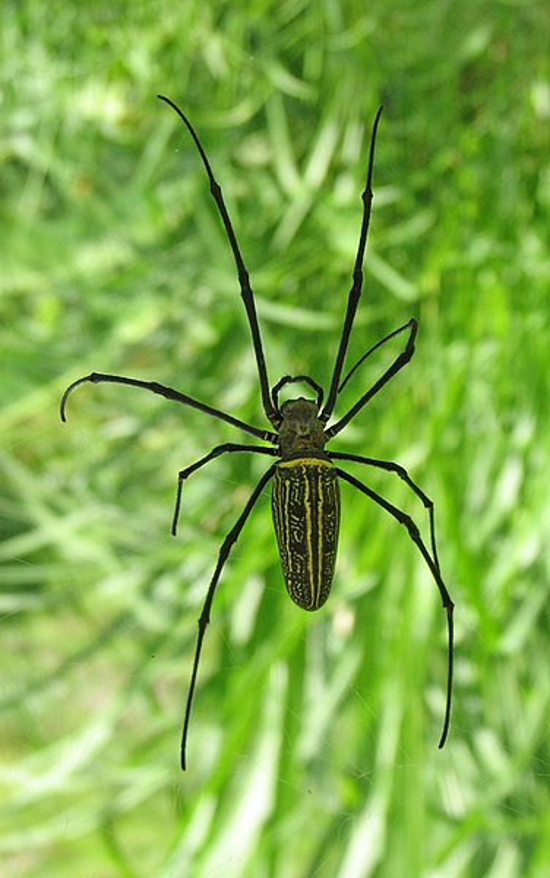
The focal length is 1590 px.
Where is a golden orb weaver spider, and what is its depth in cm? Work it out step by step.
Location: (300, 452)
Edge pixels: (171, 101), (441, 745)
Apparent size = sqrt((441 - 171)**2 + (745 - 101)**2) = 698 px
Physical size ~ 15.0 cm
Distance = focal length * physical size / apparent size = 1590 * 15.0 / 698 = 34.2 cm
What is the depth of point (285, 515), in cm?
34.0
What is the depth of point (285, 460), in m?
0.342
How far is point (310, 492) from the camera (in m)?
0.341
